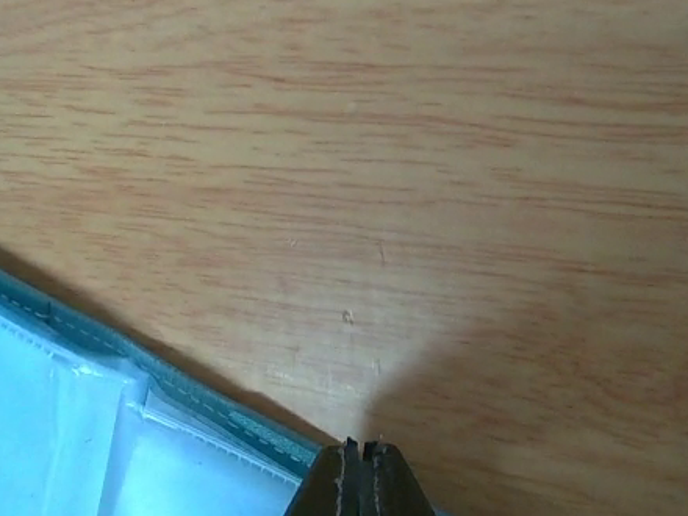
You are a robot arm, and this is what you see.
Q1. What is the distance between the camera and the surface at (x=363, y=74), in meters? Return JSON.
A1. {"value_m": 0.089}

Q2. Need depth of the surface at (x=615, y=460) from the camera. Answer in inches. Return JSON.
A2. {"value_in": 3.3}

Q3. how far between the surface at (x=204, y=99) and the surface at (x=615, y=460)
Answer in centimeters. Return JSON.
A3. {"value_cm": 8.2}

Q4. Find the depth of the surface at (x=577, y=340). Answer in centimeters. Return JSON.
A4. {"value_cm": 8.3}

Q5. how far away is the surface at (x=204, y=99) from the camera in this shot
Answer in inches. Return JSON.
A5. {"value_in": 3.9}

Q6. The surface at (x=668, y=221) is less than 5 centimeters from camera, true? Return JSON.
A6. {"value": false}

